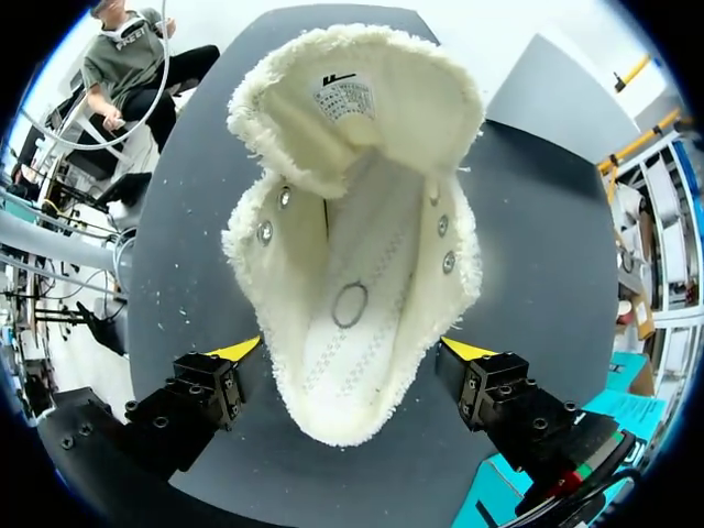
Q1. Quick sanity check: the spot at (360, 217) more than 300 mm out from the camera? Return a boolean.
A1. false

Q2. I want to know how far the spot at (386, 118) is from the camera. (in millimeters) Number only.
A2. 87

Q3. Does the spot at (472, 333) lie beyond 70 mm of the camera? Return a boolean.
A3. true

Q4. Camera distance of the spot at (301, 164) (millimeters)? Number only.
A4. 84

Q5. Please give distance of the spot at (301, 164) from the spot at (472, 333). (in millimeters) Number only.
A5. 176

Q6. Compute the depth of the spot at (326, 68) in camera coordinates. (in millimeters) Number only.
A6. 63

Q7. What's the z-distance of the spot at (305, 220) from the camera (millimeters)? Number only.
A7. 121

